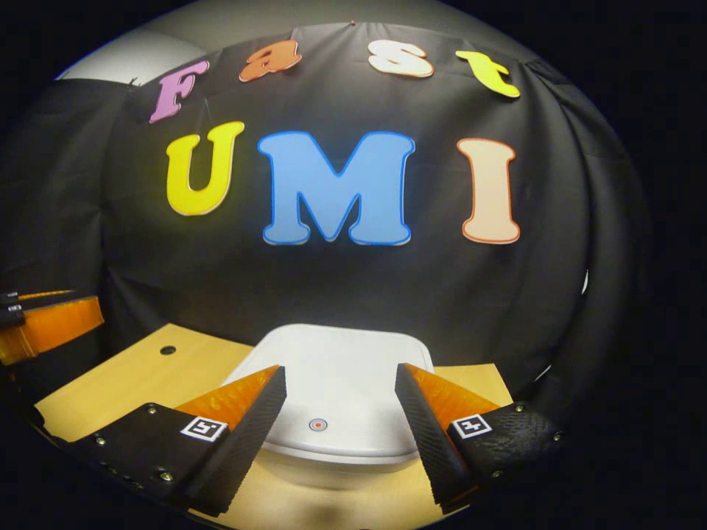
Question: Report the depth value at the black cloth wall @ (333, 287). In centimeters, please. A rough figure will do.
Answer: 55 cm

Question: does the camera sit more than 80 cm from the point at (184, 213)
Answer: Nope

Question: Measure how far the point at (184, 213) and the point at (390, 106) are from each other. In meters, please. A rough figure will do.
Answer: 0.63 m

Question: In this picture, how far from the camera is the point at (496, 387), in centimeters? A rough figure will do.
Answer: 48 cm

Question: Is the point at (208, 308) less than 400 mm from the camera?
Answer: Nope

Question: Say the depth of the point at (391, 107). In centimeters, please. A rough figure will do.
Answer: 44 cm

